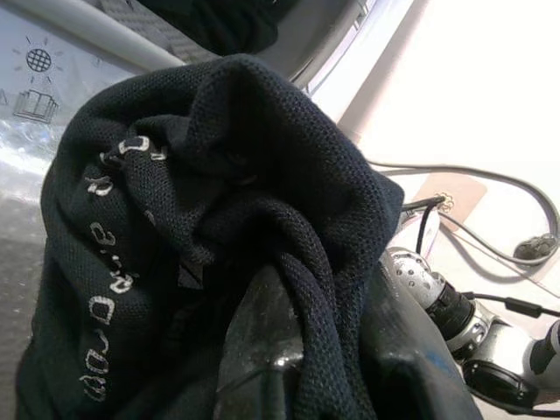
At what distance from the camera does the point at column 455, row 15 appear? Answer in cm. 48.7 cm
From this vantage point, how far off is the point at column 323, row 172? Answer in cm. 6.2 cm
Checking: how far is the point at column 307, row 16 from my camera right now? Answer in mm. 364 mm
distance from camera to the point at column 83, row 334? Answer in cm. 9.2 cm
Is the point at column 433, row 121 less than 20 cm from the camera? no
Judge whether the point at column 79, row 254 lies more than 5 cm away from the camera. yes
